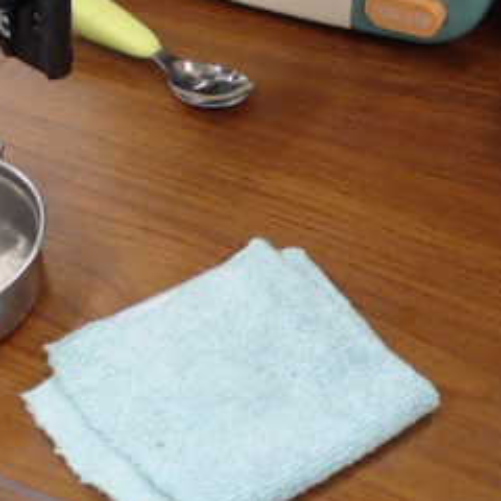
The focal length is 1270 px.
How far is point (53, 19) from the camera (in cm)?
44.2
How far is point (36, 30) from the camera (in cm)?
44.7
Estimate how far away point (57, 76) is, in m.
0.476
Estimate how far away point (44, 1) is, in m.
0.436
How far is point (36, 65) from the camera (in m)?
0.480
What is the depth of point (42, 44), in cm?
45.2
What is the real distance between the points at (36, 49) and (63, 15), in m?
0.028
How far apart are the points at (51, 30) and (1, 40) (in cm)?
3.3
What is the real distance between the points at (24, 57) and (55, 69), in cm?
1.8
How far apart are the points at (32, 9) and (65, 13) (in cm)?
1.5
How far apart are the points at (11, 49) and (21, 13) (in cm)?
4.2
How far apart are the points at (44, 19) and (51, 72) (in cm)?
3.4
